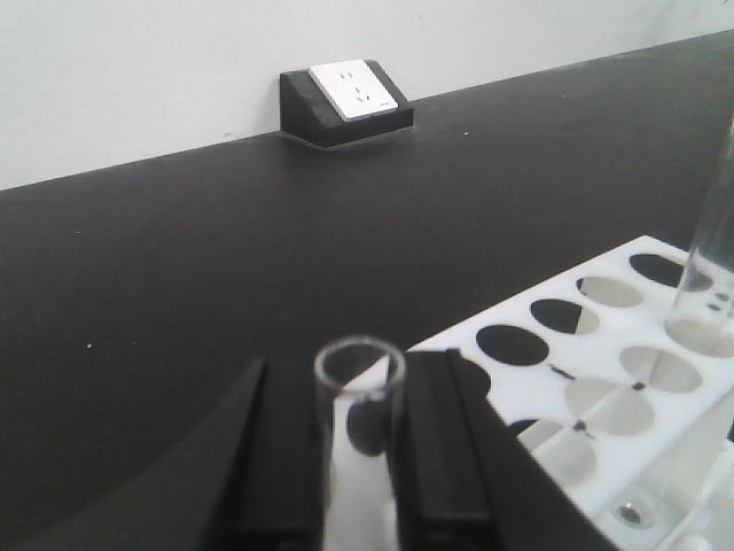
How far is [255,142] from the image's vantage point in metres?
0.646

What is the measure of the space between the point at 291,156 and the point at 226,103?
99 mm

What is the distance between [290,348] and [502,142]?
43.3cm

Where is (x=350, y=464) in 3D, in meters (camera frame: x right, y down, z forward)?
(-0.001, 0.037, 0.098)

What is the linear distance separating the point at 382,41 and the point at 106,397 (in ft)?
1.944

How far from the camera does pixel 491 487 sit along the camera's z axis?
0.251 ft

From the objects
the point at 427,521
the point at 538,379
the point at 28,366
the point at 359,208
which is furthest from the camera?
the point at 359,208

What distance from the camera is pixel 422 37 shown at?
31.09 inches

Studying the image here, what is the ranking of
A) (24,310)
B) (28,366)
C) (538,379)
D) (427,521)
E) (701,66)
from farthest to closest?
(701,66) → (24,310) → (28,366) → (538,379) → (427,521)

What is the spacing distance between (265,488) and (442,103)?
0.777m

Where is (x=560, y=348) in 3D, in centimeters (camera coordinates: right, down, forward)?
(6.8, 3.3, 19.0)

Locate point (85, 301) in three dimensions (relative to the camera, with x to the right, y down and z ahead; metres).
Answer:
(-0.177, 0.033, 0.372)

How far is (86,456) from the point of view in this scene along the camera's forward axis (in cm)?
26.2

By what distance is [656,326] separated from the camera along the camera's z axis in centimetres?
20.3

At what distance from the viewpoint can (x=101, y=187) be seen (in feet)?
1.731

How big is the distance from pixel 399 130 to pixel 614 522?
0.545m

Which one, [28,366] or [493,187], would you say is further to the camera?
[493,187]

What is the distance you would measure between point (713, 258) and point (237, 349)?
0.244 m

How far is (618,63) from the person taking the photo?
107.9 centimetres

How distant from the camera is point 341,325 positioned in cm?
35.5

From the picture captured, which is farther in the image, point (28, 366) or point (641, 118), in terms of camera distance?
point (641, 118)

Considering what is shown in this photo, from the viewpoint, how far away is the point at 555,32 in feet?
3.280

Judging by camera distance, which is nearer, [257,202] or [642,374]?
[642,374]
